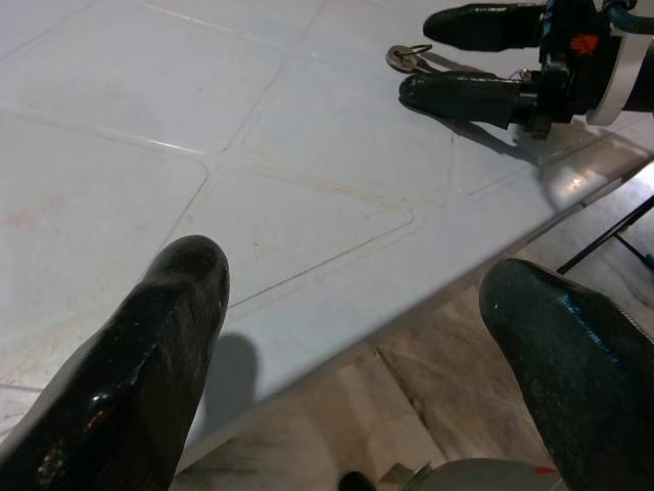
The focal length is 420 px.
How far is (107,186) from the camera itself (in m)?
0.16

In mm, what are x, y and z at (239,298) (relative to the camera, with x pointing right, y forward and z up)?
(-33, 150, -18)

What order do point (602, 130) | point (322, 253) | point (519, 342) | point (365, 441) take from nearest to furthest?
point (519, 342)
point (322, 253)
point (602, 130)
point (365, 441)

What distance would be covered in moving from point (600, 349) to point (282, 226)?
128mm

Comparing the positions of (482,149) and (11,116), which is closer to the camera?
(11,116)

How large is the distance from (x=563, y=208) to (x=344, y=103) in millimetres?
137

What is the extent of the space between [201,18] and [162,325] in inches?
9.91

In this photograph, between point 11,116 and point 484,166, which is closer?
point 11,116

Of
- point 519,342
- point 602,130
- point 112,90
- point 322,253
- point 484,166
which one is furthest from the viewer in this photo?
point 602,130

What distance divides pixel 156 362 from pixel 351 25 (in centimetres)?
29.8

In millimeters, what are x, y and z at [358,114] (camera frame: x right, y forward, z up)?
(15, 235, 75)

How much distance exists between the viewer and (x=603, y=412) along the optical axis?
0.06m

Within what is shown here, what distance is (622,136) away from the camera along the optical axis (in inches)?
11.63

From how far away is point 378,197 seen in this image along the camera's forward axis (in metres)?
0.20

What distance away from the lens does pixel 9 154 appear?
0.16 m

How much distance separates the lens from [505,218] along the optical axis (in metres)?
0.21

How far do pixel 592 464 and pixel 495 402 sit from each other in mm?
963

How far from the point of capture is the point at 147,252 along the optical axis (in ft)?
0.49

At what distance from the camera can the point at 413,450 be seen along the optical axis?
2.726 feet

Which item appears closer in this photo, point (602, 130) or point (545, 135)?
point (545, 135)

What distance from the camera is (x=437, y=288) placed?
0.17 metres

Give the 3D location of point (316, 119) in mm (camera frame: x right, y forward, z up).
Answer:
(-8, 222, 68)

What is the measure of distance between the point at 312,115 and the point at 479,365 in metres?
0.88
